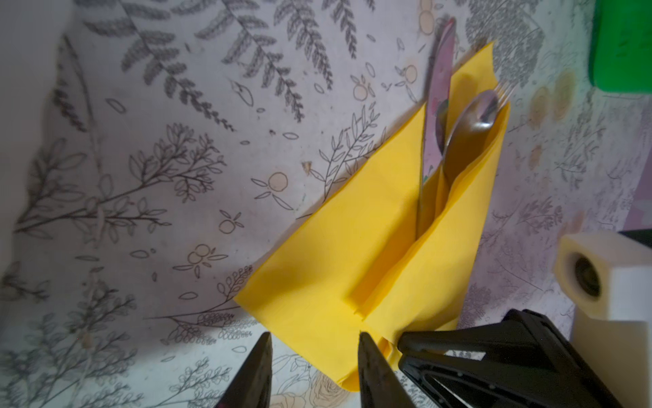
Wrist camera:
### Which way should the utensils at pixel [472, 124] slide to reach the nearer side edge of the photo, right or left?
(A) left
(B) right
(B)

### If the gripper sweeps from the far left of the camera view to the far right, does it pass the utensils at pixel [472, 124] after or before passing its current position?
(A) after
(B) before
(A)

